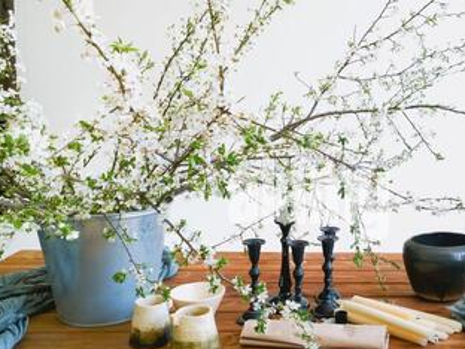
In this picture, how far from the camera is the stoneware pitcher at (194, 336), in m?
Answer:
1.44 meters
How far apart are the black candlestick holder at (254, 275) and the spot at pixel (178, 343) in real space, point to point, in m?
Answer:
0.27 meters
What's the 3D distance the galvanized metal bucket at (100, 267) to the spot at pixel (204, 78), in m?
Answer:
0.43 meters
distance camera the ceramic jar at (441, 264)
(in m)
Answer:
1.66 meters
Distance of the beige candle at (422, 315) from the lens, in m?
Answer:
1.60 meters
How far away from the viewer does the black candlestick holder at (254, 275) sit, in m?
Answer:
1.64 meters
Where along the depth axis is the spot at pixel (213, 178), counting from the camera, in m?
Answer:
1.49 meters
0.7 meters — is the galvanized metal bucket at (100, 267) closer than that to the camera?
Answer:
no
